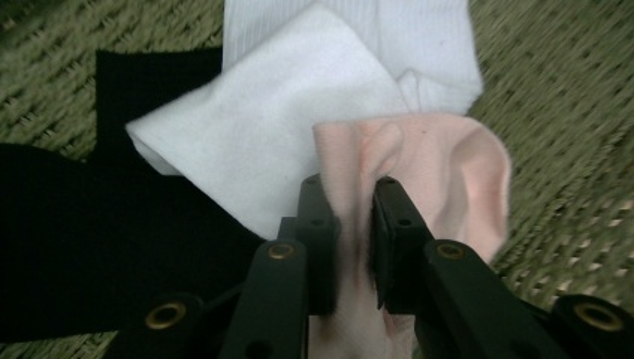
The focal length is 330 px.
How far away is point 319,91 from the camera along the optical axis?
0.387 ft

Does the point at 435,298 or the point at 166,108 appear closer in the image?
the point at 435,298

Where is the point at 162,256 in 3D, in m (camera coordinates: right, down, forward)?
(-0.065, 0.032, 0.136)

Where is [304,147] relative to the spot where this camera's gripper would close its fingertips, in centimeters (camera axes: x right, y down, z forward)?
(-1.4, -1.9, 0.4)

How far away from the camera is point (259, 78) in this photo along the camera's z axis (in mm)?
114

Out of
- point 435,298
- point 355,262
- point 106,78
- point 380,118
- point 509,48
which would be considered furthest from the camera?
point 509,48

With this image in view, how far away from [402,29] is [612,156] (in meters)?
0.136

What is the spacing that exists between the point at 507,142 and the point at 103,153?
19.6 centimetres

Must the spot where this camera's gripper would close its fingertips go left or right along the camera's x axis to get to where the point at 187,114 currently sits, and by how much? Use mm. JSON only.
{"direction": "left", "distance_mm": 54}

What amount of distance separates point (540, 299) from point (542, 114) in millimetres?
98

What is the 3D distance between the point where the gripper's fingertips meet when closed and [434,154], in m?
0.040

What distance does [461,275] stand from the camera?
0.064 meters

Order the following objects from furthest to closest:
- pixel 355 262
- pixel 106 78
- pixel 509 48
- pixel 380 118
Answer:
pixel 509 48
pixel 106 78
pixel 380 118
pixel 355 262

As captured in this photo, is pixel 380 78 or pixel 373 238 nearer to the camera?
pixel 373 238

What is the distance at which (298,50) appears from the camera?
0.116 m

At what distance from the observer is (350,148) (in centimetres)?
9.3

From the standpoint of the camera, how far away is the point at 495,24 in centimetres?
17.4

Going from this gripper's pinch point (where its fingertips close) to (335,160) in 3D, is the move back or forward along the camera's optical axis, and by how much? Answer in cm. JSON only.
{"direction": "back", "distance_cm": 2.2}

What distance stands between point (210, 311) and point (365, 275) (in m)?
0.047

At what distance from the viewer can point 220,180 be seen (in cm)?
11.3

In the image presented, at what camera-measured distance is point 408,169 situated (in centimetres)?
12.0

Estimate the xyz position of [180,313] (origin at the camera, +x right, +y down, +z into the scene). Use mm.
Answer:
(-25, 24, 58)

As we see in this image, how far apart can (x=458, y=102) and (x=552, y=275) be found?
0.338ft

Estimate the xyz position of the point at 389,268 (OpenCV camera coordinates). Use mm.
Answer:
(18, 22, 79)

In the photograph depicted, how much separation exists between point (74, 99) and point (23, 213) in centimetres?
5.2

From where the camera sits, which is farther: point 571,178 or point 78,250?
point 571,178

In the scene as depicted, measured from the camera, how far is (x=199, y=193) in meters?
0.138
